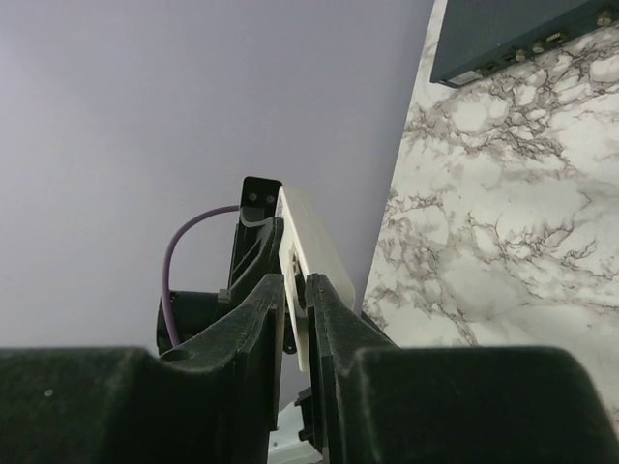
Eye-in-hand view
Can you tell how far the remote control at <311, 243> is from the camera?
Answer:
0.193 m
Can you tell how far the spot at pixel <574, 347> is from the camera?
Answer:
0.312 m
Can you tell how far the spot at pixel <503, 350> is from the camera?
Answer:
0.034 m
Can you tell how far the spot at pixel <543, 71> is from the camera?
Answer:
0.397 m
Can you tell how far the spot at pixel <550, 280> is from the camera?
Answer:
0.345 m
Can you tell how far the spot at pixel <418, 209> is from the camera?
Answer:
0.594 m
